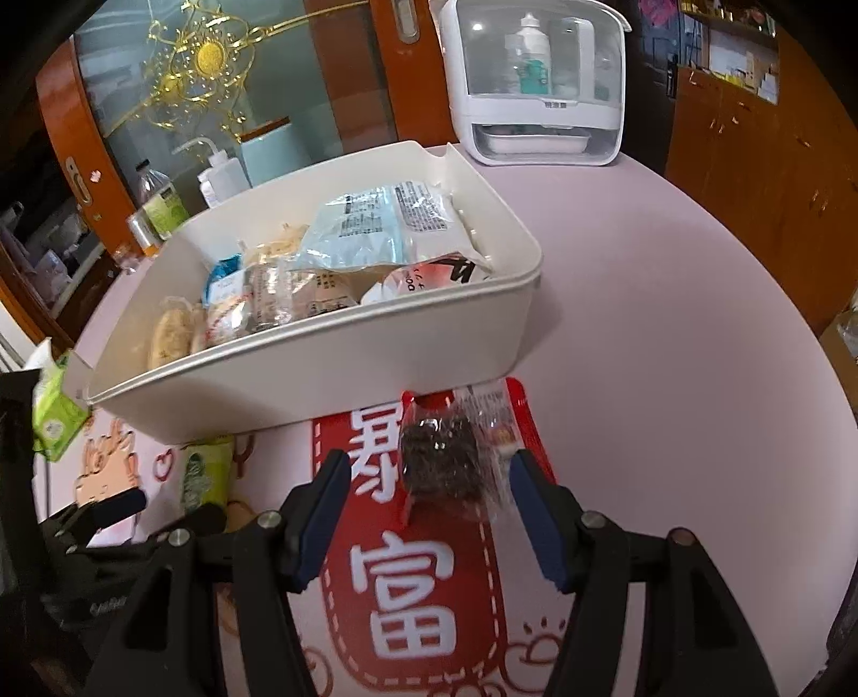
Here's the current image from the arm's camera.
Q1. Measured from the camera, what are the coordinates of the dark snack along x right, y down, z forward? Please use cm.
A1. (0.5, 4.1, 16.4)

